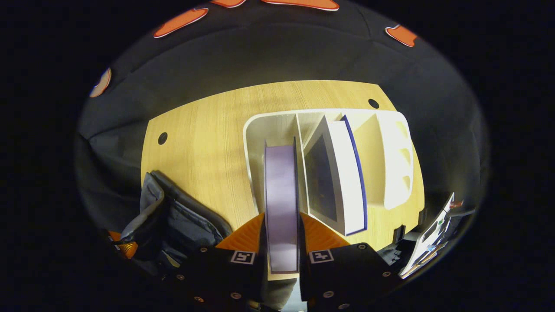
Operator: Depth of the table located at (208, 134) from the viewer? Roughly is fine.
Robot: about 402 mm
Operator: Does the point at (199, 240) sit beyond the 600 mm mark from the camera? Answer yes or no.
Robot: no
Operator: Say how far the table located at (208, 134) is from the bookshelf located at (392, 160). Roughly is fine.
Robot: about 505 mm
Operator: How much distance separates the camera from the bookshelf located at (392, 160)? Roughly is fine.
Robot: about 214 mm
